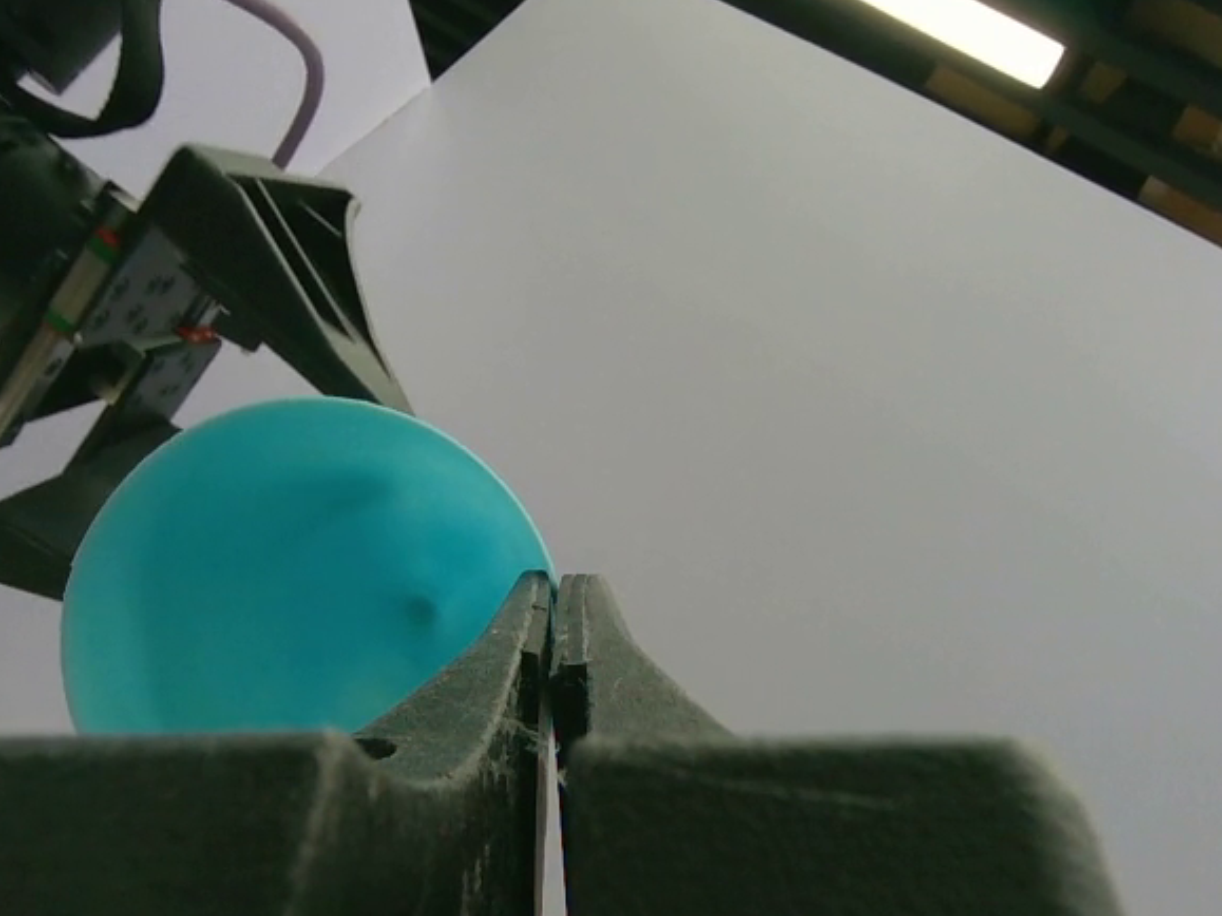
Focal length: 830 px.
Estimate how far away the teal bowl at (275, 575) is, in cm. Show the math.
Physical size ≈ 8.3 cm
Edges: (72, 565), (549, 565)
Size in the image = 549 - 72 = 477 px
Distance from the camera = focal length · physical size / size in the image = 830 · 8.3 / 477 = 14.4 cm
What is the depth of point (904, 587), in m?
0.646
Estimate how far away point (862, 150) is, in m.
0.810
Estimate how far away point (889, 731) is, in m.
0.607
